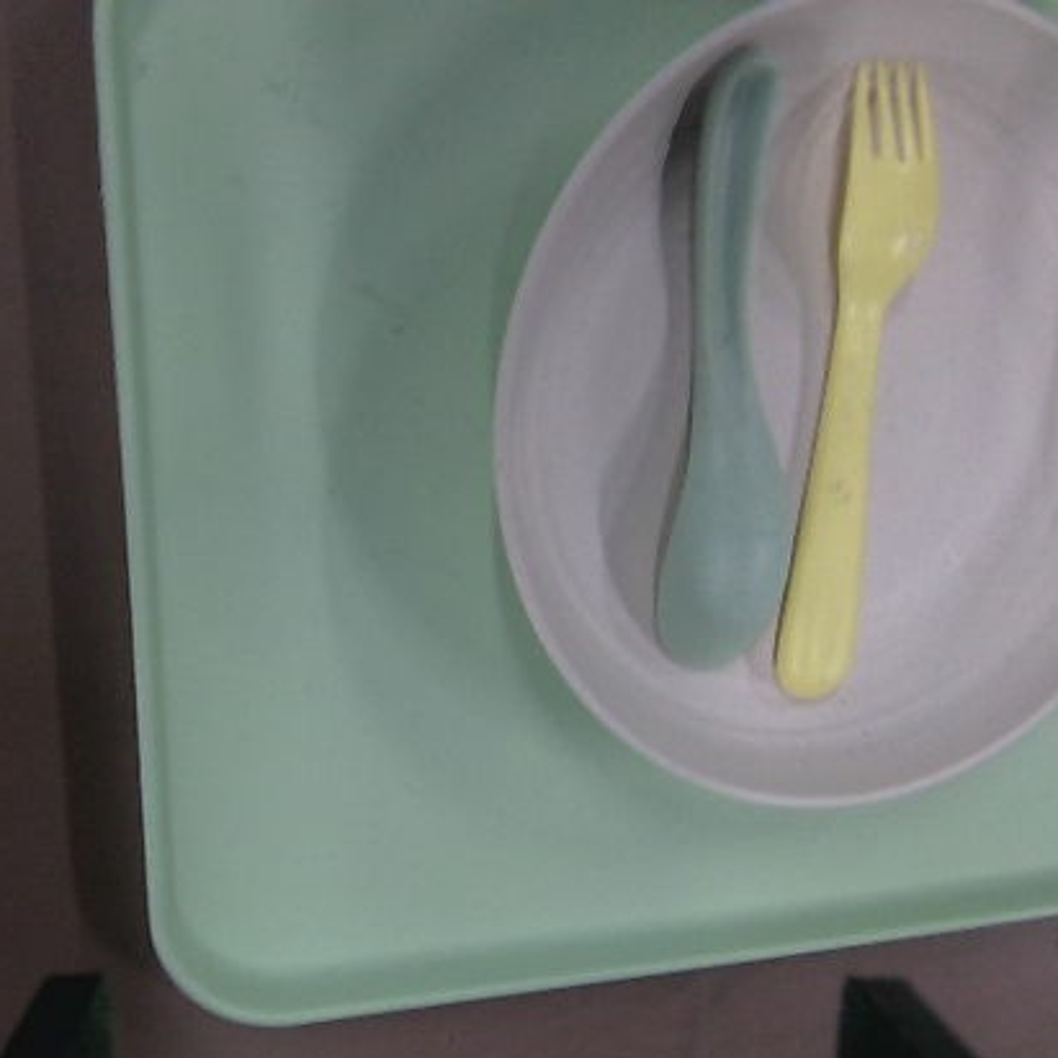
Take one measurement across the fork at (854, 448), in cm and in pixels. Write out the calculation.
Real span ~ 17.1 cm
Endpoints: (820, 699), (906, 66)
Span in the image = sqrt((906 - 820)**2 + (699 - 66)**2) = 639 px
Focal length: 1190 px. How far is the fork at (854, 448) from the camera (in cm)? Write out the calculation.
Depth = focal length * real span / span in the image = 1190 * 17.1 / 639 = 31.8 cm
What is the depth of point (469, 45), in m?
0.297
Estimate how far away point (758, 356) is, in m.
0.326
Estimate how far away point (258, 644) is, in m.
0.316
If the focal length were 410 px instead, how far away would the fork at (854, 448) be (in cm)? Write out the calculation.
Depth = focal length * real span / span in the image = 410 * 17.1 / 639 = 11.0 cm
